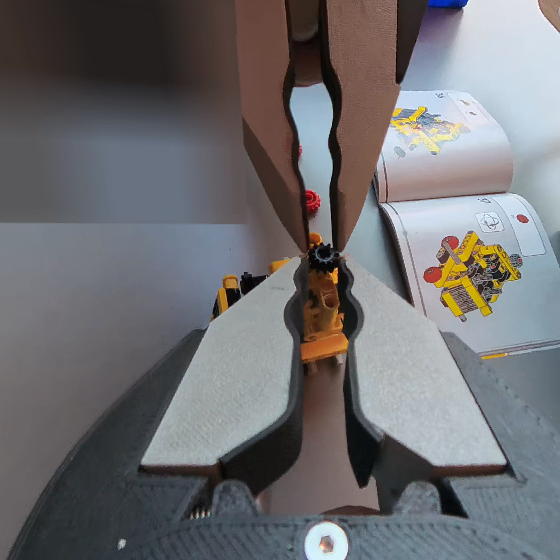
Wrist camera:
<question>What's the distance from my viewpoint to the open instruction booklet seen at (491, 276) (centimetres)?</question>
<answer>around 21.2 centimetres</answer>
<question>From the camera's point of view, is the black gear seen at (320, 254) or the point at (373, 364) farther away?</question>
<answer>the black gear seen at (320, 254)</answer>
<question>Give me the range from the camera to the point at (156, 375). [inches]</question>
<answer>around 3.3 inches</answer>
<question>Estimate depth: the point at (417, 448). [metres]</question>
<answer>around 0.063 metres</answer>
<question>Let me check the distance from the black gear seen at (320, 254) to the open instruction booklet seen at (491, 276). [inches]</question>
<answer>around 5.1 inches</answer>
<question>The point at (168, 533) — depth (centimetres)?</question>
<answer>around 5.2 centimetres</answer>
